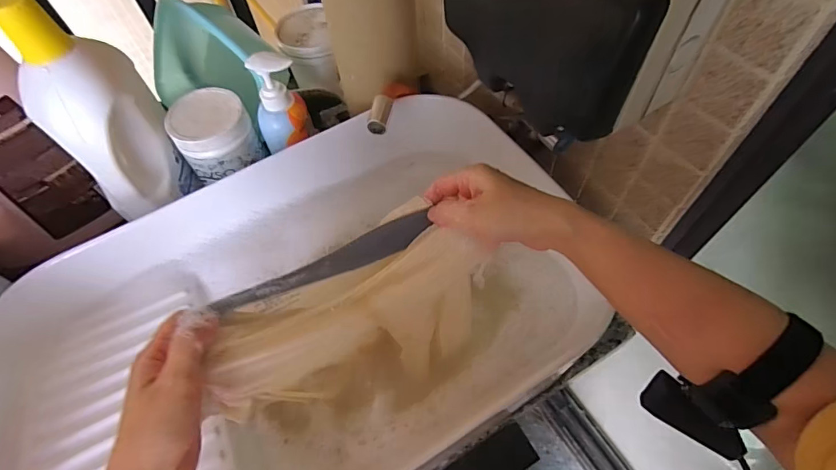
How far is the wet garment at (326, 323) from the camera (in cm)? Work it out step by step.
Endpoints: (202, 403), (486, 254)
True size ≈ 30.6 cm
Size in the image = sqrt((486 - 202)^2 + (403 - 254)^2) = 321 px
Focal length ≈ 450 px
Distance from the camera = focal length * true size / size in the image = 450 * 30.6 / 321 = 42.9 cm
